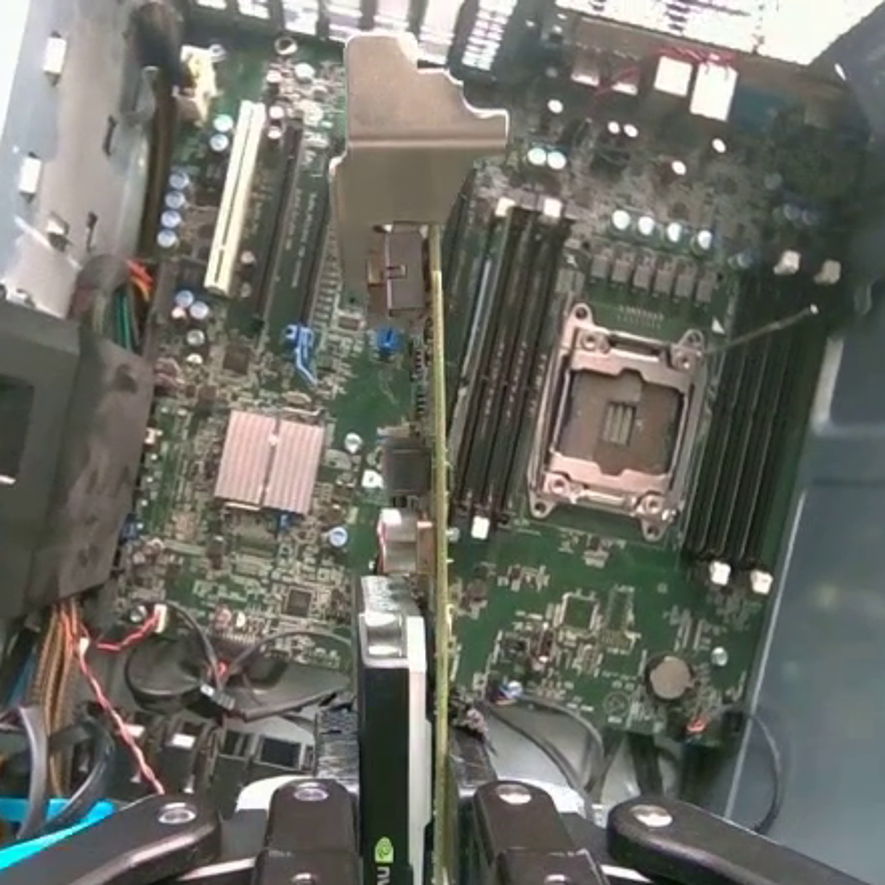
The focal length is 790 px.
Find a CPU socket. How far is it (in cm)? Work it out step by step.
Pixel: (623, 396)
Edge pixels: (599, 507), (638, 337)
Apparent size = sqrt((638 - 599)^2 + (507 - 337)^2) = 174 px
Actual size: about 8.3 cm
Depth = focal length * actual size / apparent size = 790 * 8.3 / 174 = 37.7 cm
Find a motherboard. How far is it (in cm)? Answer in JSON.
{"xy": [645, 269], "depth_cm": 37.0}
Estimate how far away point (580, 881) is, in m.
0.082
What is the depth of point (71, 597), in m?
0.311
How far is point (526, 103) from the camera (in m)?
0.370
